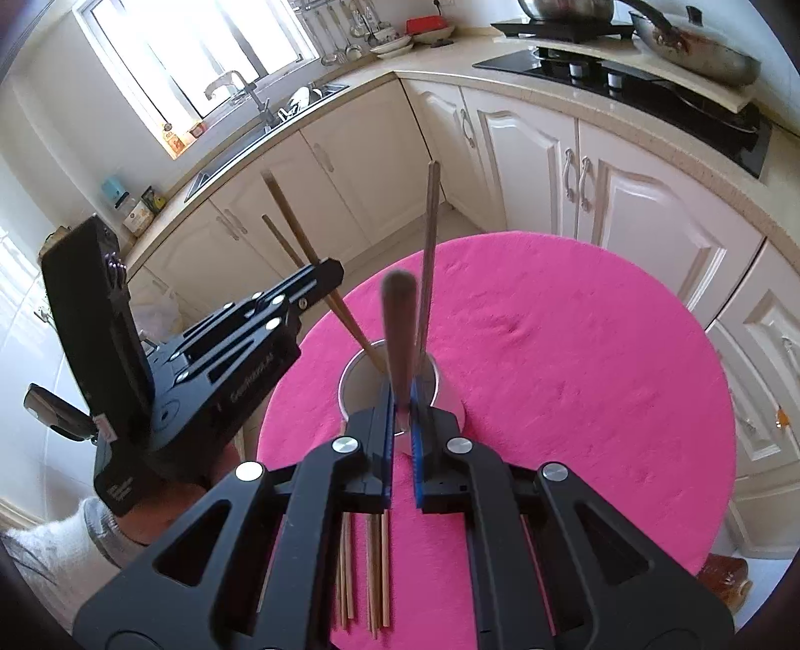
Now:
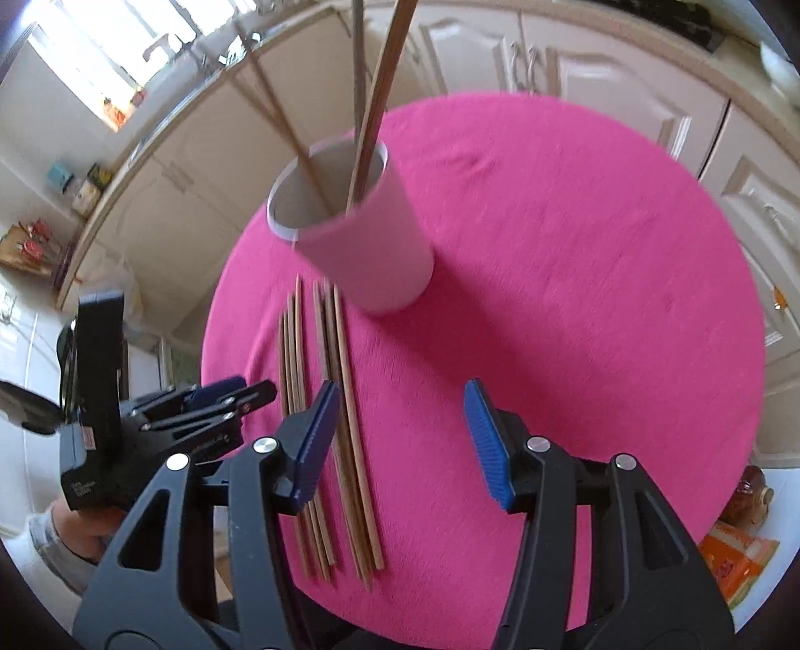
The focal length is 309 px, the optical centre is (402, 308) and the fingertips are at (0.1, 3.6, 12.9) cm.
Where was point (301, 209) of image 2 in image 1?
[363, 390]
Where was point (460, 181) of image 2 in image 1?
[498, 347]
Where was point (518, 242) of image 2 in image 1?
[533, 416]
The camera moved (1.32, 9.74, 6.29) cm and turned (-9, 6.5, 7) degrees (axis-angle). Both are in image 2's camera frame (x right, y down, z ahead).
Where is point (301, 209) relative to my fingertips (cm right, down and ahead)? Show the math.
Match in image 1: (363, 390)
Lens distortion: too large to triangulate
Depth ≈ 19.1 cm
Right of the camera ≈ -6.7 cm
Down from the camera ≈ -6.6 cm
From the fingertips = (right, down, depth) - fingertips = (-6.7, -6.6, 19.1) - (0.1, 3.6, 12.9) = (-6.8, -10.2, 6.2) cm
Between the fingers? no
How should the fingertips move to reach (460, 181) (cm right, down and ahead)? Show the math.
Match in image 1: (498, 347)
Lens distortion: too large to triangulate
Depth ≈ 26.6 cm
Right of the camera ≈ 5.3 cm
Down from the camera ≈ -11.7 cm
From the fingertips = (right, down, depth) - fingertips = (5.3, -11.7, 26.6) - (0.1, 3.6, 12.9) = (5.2, -15.3, 13.7) cm
Between the fingers? no
